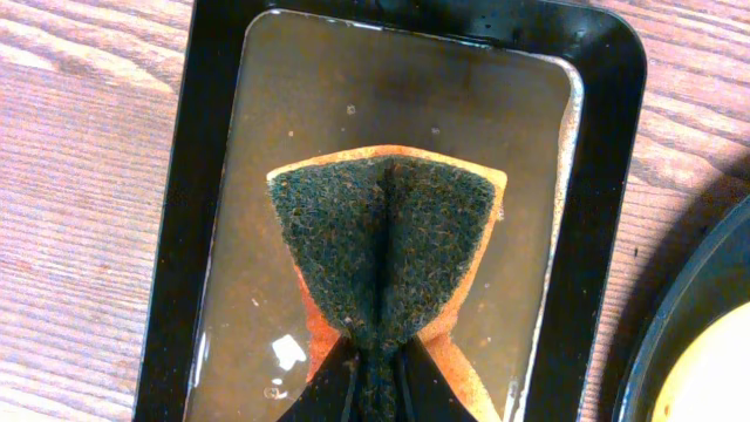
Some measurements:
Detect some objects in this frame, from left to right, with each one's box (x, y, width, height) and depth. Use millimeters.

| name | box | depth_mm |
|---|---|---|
| black rectangular tray | [134, 0, 512, 421] | 166 |
| black round bowl | [613, 197, 137, 225] | 193 |

